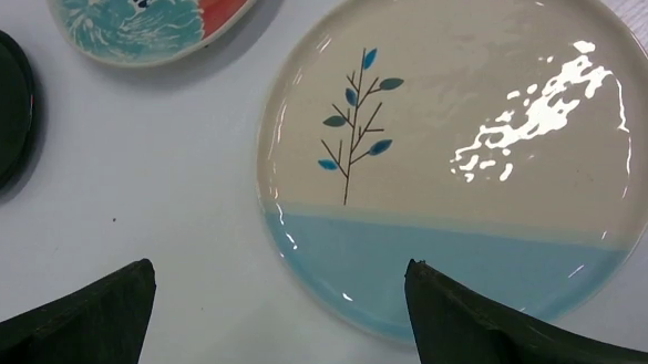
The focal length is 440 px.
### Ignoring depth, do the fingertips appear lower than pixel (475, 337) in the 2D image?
no

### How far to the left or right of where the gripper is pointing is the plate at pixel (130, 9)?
4.5 inches left

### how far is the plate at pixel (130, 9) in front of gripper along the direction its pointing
9.4 inches

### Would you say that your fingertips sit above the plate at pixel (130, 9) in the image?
no

